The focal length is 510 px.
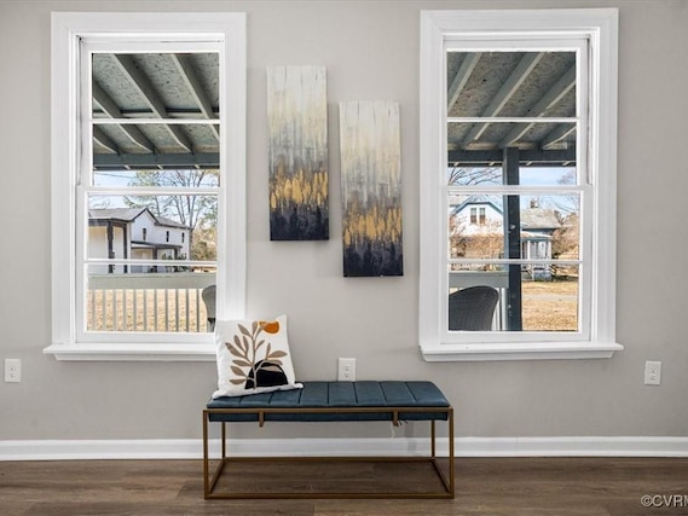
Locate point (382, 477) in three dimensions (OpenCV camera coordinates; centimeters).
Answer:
(18, 105, 241)

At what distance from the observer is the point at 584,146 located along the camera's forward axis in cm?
274

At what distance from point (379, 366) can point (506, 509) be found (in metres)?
0.86

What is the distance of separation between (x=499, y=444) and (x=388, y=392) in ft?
2.45

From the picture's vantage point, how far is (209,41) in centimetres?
265

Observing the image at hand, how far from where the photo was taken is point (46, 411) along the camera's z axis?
103 inches

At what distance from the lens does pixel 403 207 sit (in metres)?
2.64

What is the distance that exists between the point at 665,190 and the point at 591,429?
4.29ft

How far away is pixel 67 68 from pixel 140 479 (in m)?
2.10

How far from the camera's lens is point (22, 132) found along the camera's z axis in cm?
258

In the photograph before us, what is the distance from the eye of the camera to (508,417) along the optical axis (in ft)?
8.82

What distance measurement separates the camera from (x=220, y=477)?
94.4 inches

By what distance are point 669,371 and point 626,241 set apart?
0.73m

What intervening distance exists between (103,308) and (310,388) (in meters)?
1.21

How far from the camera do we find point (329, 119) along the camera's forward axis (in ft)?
8.60

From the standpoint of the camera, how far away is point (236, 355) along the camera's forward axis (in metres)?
2.44

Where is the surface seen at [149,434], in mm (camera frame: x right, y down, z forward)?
(-1021, 925, 2623)

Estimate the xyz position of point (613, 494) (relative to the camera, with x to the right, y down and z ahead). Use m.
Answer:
(1.20, 1.05, 2.28)
